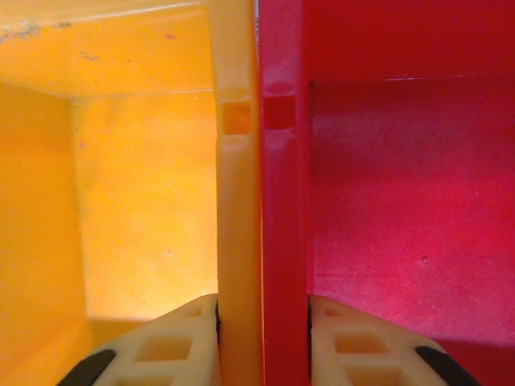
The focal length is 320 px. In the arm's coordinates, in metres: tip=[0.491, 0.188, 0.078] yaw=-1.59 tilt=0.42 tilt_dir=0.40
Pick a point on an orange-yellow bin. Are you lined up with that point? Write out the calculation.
Orange-yellow bin: at (145, 201)
Spot straight below the gripper: (263, 312)
Gap right in the picture ≈ -0.074 m
Gap up in the picture ≈ 0.028 m
Picture right, in the arm's axes = (cos(yaw), sin(yaw)) = (cos(-1.59), sin(-1.59)) = (-0.019, -1.000)
Picture up, in the arm's axes = (-sin(yaw), cos(yaw)) = (1.000, -0.019)
Move = gap right × picture right + gap up × picture up = -0.074 × (-0.019, -1.000) + 0.028 × (1.000, -0.019) = (0.029, 0.073) m
New position = tip + move = (0.491, 0.188) + (0.029, 0.073) = (0.520, 0.261) m
Length of the move = √(0.029² + 0.073²) = 0.079 m
Lined up (within 0.02 m)? 0.079 ≥ 0.02, so no
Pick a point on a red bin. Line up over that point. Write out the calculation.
Red bin: at (387, 201)
Spot straight below the gripper: (263, 312)
Gap right in the picture ≈ 0.047 m
Gap up in the picture ≈ 0.027 m
Picture right, in the arm's axes = (cos(yaw), sin(yaw)) = (cos(-1.59), sin(-1.59)) = (-0.019, -1.000)
Picture up, in the arm's axes = (-sin(yaw), cos(yaw)) = (1.000, -0.019)
Move = gap right × picture right + gap up × picture up = 0.047 × (-0.019, -1.000) + 0.027 × (1.000, -0.019) = (0.026, -0.048) m
New position = tip + move = (0.491, 0.188) + (0.026, -0.048) = (0.517, 0.140) m
Length of the move = √(0.026² + (-0.048)²) = 0.055 m
Lined up before moving (within 0.02 m)? 0.055 ≥ 0.02, so no
